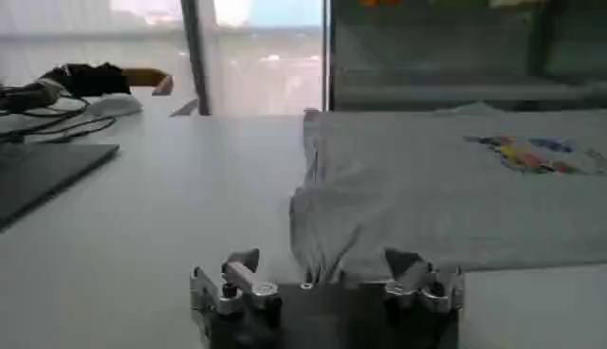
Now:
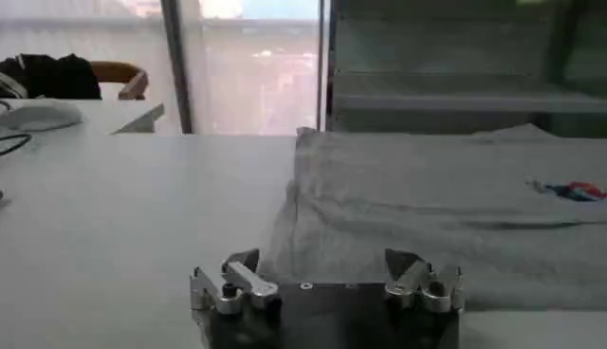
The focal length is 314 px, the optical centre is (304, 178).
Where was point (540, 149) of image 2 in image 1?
[485, 119]
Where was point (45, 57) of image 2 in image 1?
[85, 66]
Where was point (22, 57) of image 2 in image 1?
[67, 66]
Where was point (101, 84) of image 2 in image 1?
[131, 88]
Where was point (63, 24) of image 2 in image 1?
[97, 36]
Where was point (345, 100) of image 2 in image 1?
[346, 92]
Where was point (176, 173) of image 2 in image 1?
[222, 136]
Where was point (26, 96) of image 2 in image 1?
[71, 99]
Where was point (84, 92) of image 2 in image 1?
hidden
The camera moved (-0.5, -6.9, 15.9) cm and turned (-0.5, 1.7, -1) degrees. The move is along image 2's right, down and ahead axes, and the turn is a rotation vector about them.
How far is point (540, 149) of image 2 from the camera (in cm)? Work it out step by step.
Match in image 1: (485, 119)
Lens distortion: small
With the camera's turn undone = (485, 119) rotated by (0.5, -1.7, 1) degrees = (474, 120)
Parallax in x = 474 − 540 = -66 px
Pixels from centre = 474 − 304 = 170 px
Depth = (focal length × move right − pixels from centre × move ahead) ÷ parallax = (314 × (-0.5) − 170 × 15.9) ÷ (-66) = (-157 − 2703) ÷ (-66) = -2860 ÷ (-66) = 43.3 cm
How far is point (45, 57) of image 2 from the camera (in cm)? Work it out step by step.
Match in image 1: (85, 66)
Lens distortion: small
With the camera's turn undone = (85, 66) rotated by (0.5, -1.7, 1) degrees = (72, 56)
Parallax in x = 72 − 45 = 27 px
Pixels from centre = 72 − 304 = -232 px
Depth = (focal length × move right − pixels from centre × move ahead) ÷ parallax = (314 × (-0.5) − (-232) × 15.9) ÷ 27 = (-157 − (-3688.8)) ÷ 27 = 3531.8 ÷ 27 = 130.8 cm
